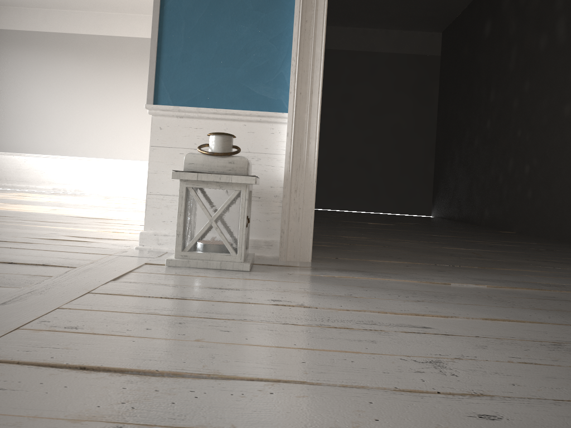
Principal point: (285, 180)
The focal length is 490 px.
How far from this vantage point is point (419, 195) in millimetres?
7998

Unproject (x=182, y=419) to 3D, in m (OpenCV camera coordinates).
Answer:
(-0.13, 0.29, 0.60)

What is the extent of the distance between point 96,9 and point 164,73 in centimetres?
691

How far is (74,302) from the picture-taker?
1.11 metres

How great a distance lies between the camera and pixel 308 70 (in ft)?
6.54

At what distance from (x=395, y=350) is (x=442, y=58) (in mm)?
7695

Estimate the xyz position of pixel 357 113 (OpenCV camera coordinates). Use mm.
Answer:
(1168, -1082, 8039)

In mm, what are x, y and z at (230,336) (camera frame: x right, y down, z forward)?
(-105, 299, 945)

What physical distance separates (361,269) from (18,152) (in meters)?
7.80

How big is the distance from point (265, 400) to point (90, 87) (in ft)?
27.1

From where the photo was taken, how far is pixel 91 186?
8053 mm

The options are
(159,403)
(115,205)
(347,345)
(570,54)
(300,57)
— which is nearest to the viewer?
(159,403)

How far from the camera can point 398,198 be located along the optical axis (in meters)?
8.00

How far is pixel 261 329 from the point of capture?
3.30 ft

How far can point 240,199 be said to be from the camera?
1717 mm

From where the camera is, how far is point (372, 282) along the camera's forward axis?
5.29 feet

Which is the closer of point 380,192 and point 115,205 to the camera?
point 115,205

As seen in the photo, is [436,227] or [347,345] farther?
[436,227]

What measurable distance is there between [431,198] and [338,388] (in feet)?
25.0

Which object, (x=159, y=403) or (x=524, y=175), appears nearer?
(x=159, y=403)

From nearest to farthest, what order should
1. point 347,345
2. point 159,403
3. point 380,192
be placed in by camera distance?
1. point 159,403
2. point 347,345
3. point 380,192

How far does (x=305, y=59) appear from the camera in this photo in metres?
1.99

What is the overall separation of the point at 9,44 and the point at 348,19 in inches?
218
